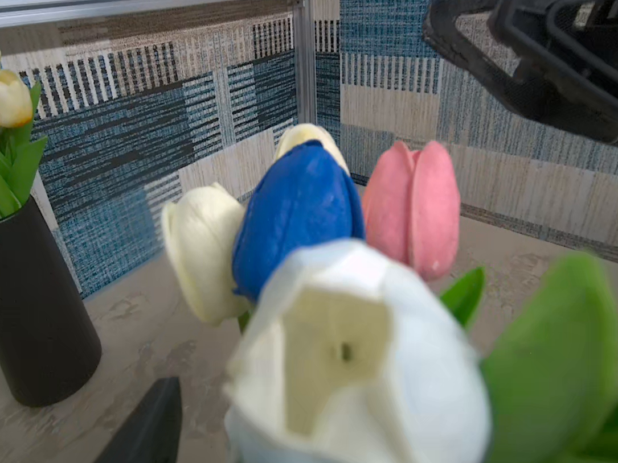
What depth would a depth sensor at the camera report for the point at x=395, y=52? I need it in centimeters. Answer: around 71.0 cm
Estimate the camera's range to the point at x=422, y=137. I need it in centimeters. Answer: around 76.3 cm
Work out how far the point at x=338, y=48 is from the camera's viewpoint. I need it in centimeters. Answer: around 77.5 cm
what is distance between the point at x=14, y=90 and the point at x=190, y=140
I need it in centimeters. Answer: around 38.8 cm
